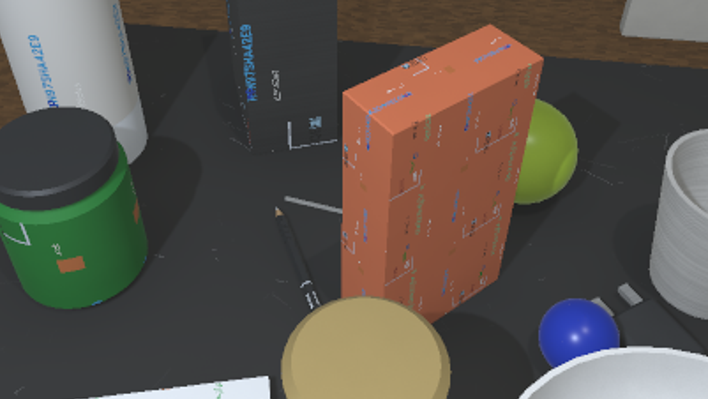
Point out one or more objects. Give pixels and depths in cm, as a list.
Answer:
- jar (64, 205): 40.9 cm
- box (279, 9): 47.9 cm

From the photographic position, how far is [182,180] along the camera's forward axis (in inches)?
21.44

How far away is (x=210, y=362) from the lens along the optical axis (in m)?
0.448

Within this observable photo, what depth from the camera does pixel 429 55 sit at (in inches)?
14.38

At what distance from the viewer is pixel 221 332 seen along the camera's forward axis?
1.513 ft

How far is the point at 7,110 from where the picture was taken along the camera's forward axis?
5.454ft

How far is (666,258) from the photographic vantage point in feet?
1.510

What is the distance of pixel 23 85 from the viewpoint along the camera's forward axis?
1.616 ft

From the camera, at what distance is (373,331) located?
0.318m

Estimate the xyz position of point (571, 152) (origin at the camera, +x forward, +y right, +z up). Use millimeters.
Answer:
(498, 138, 31)

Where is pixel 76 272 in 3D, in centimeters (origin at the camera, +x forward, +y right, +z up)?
(44.2, -15.7, -4.0)
